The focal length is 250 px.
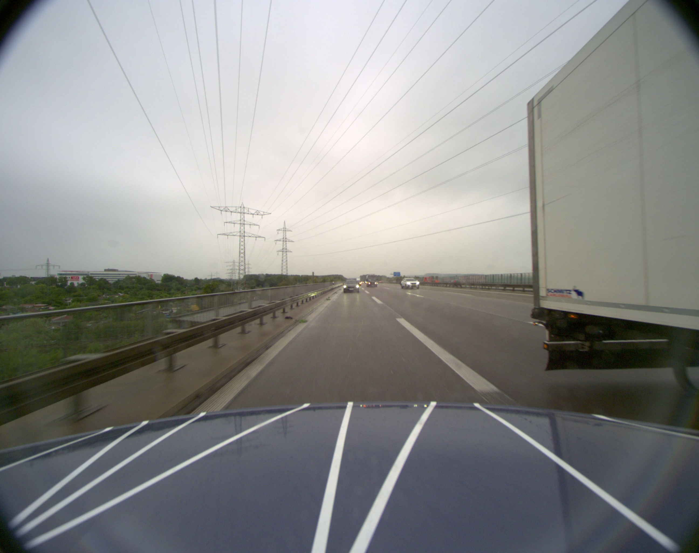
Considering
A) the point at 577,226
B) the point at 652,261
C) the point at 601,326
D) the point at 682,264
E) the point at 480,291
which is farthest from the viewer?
the point at 480,291

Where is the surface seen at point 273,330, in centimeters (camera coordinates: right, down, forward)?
(-242, 161, 767)

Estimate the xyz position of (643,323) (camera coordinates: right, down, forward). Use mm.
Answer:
(2519, 383, 2117)

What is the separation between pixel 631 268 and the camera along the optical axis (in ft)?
7.22

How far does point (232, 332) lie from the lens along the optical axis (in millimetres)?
5310

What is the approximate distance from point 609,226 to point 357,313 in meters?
9.79

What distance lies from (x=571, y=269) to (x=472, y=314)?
2459 mm

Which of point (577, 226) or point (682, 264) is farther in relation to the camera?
point (577, 226)

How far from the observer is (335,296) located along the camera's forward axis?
2284cm

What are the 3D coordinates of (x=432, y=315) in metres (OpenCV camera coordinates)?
(3.68, 1.63, 11.10)

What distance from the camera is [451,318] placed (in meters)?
10.1

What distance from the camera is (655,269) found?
2.02 meters

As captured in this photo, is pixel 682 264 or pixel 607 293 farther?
pixel 607 293

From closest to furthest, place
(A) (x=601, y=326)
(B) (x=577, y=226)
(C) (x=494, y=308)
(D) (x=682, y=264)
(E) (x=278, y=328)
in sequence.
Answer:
(D) (x=682, y=264) → (A) (x=601, y=326) → (B) (x=577, y=226) → (C) (x=494, y=308) → (E) (x=278, y=328)

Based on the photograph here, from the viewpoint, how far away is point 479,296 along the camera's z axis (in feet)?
15.8

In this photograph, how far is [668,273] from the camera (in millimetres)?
1965

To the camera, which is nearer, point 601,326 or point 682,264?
point 682,264

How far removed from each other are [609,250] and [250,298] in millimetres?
9341

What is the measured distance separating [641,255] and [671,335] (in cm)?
66

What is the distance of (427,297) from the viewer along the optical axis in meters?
20.6

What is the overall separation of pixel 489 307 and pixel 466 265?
107 centimetres

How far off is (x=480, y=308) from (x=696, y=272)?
10.1 ft

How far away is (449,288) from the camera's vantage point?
3449 centimetres
